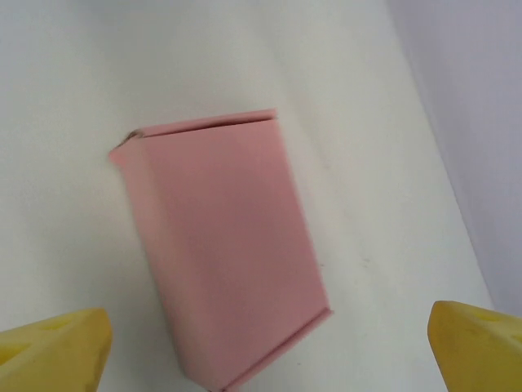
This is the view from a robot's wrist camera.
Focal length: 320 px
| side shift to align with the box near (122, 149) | Left: 3.1 in |
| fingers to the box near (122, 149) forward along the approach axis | 3.9 in |
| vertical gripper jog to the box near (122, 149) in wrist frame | Up: 0.7 in |
